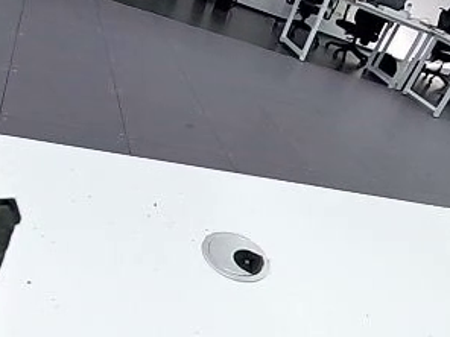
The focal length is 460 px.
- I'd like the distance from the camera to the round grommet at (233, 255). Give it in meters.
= 0.384
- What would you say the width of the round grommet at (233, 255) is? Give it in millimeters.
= 61
